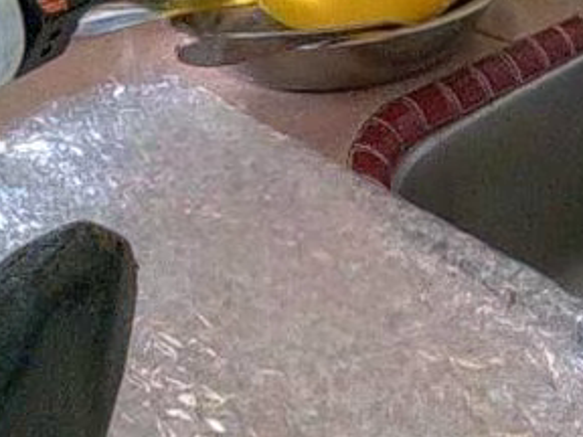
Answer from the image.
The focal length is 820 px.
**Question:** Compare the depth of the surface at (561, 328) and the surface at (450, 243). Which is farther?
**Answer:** The surface at (450, 243)

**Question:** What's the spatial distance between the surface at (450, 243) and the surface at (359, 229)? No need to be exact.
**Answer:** 3cm

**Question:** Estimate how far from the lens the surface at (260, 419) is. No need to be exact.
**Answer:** 18cm

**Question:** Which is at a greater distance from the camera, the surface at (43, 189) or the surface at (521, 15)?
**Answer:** The surface at (521, 15)

